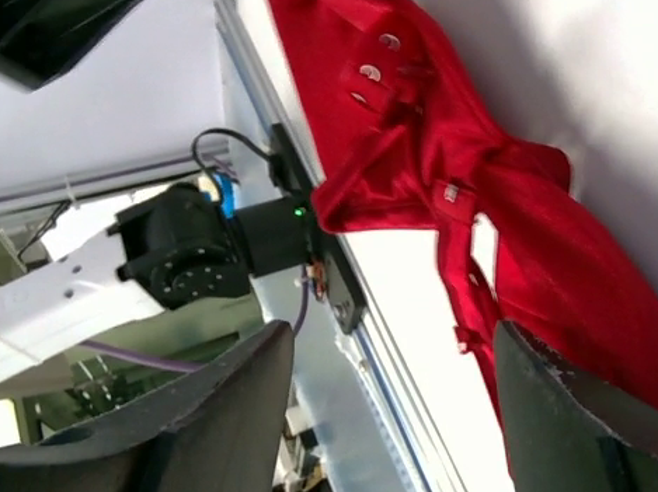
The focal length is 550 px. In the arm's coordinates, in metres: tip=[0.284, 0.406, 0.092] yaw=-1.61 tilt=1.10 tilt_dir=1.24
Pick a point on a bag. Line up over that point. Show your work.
Bag: at (414, 153)
Where the gripper would land: (601, 252)
Error right in the image ≈ -0.086 m
Error up in the image ≈ 0.005 m
Image right, in the arm's axes = (cos(yaw), sin(yaw)) = (cos(-1.61), sin(-1.61)) = (-0.039, -0.999)
Image up, in the arm's axes = (-sin(yaw), cos(yaw)) = (0.999, -0.039)
Move = error right × image right + error up × image up = -0.086 × (-0.039, -0.999) + 0.005 × (0.999, -0.039) = (0.008, 0.086) m
Target = tip + move = (0.284, 0.406) + (0.008, 0.086) = (0.292, 0.492) m
Distance to move = √(0.008² + 0.086²) = 0.086 m
Lined up before the move (within 0.02 m)? 0.086 ≥ 0.02, so no
